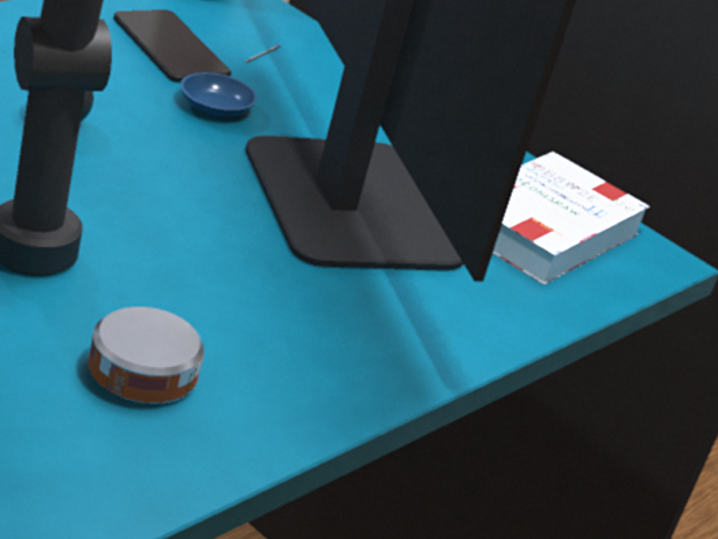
* **the book @ [563, 219] depth from viewpoint:** 1.5 metres
* **depth reading for the can @ [145, 355]:** 1.2 metres
* **far object the phone @ [169, 44] vs pixel [369, 14]:** the phone @ [169, 44]
* **depth reading for pixel [410, 90]:** 1.4 metres
